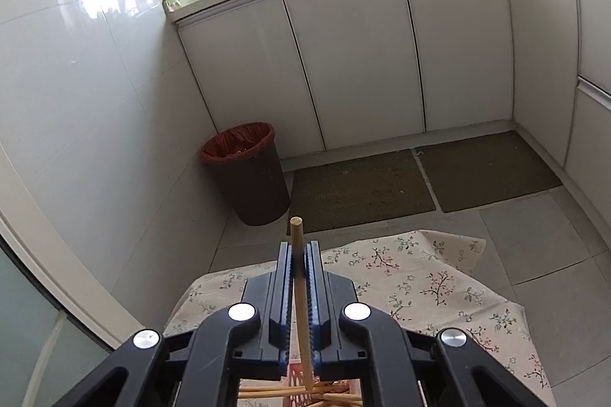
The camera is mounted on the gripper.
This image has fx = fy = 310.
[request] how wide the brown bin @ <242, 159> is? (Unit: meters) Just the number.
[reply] 0.225
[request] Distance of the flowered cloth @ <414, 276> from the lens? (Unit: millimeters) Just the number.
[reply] 450
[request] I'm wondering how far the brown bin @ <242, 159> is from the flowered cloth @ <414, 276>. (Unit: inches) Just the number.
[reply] 24.6
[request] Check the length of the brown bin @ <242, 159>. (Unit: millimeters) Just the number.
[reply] 369
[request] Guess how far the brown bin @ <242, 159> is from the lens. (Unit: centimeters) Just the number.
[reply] 92.0
